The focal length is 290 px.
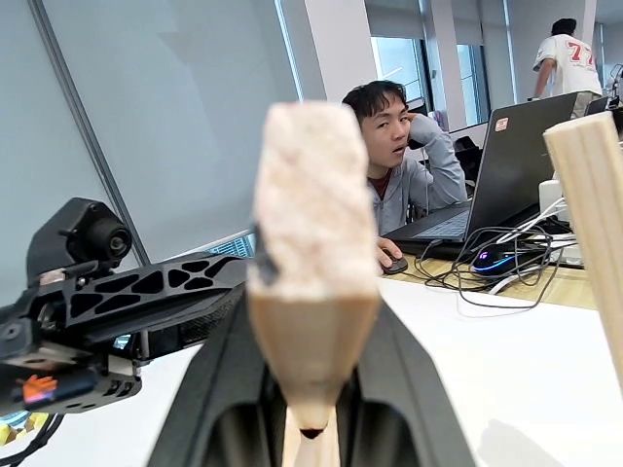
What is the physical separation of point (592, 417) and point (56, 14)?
1.84m

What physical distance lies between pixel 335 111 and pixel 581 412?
1.057 feet

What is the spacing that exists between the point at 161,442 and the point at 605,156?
0.16 meters

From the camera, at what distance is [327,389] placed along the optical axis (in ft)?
0.21

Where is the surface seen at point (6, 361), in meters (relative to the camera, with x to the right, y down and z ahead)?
(-0.097, 0.035, 0.092)

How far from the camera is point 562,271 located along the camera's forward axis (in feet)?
1.46

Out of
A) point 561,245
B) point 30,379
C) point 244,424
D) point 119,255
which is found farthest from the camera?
point 561,245

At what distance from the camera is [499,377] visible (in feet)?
0.97

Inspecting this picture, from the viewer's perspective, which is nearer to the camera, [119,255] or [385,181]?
[119,255]

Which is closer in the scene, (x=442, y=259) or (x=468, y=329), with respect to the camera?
(x=468, y=329)

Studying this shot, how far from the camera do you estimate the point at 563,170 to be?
11.5 centimetres

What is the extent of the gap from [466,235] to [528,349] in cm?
29.0

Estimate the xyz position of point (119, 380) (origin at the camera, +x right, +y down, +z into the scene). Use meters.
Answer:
(-0.083, 0.056, 0.127)

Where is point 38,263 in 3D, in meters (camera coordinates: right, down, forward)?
(-0.129, 0.006, 0.139)

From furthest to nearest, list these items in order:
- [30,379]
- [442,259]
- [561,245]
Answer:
[442,259]
[561,245]
[30,379]

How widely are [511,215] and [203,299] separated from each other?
0.71 metres

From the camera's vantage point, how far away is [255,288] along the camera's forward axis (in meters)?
0.05

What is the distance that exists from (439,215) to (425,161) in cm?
19.5

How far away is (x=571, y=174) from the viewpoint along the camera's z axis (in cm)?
11.4

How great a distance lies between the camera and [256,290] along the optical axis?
50mm

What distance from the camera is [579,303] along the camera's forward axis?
1.212ft

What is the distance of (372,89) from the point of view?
0.86 m

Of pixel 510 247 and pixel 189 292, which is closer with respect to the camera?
pixel 189 292
